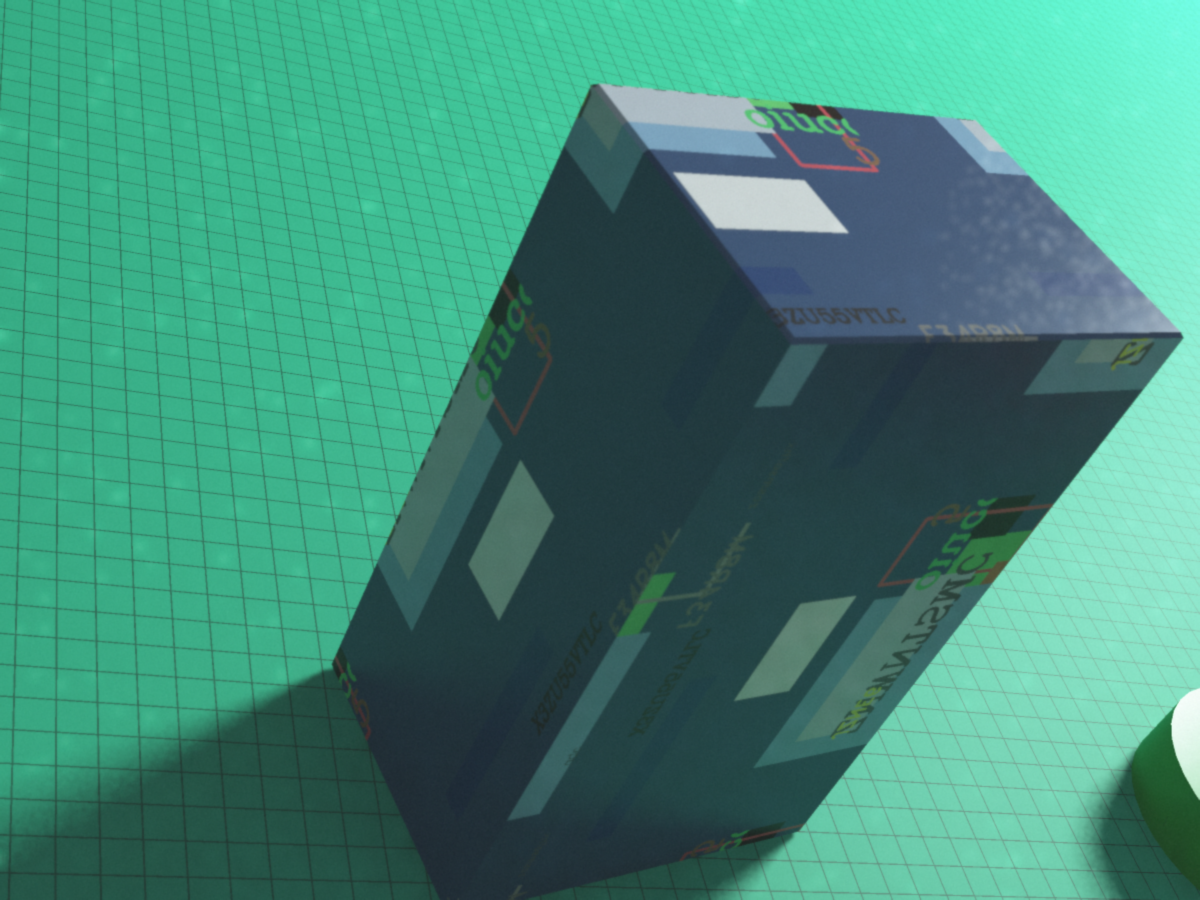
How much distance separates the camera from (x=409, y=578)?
341 mm

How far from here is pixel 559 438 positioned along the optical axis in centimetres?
29.5

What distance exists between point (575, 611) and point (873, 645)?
0.240 ft

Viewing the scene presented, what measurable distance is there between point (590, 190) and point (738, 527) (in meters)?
0.063

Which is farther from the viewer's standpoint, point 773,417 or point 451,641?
point 451,641

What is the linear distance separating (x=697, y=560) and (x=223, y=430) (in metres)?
0.178

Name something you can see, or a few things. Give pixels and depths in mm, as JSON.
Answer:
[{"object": "box", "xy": [724, 478], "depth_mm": 263}]

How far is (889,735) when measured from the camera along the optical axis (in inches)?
16.91

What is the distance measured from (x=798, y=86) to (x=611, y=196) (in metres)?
0.458

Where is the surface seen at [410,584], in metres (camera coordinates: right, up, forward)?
(-0.039, -0.028, 0.341)

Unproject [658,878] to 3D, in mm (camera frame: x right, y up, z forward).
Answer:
(13, -94, 365)

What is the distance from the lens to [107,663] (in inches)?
13.76

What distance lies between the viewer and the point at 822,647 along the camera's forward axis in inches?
12.76

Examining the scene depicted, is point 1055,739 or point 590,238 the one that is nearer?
point 590,238

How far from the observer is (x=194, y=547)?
38.3 cm

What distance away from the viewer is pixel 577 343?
289 millimetres

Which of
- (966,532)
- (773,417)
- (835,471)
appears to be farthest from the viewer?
(966,532)

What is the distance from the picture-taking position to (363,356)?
1.508 feet
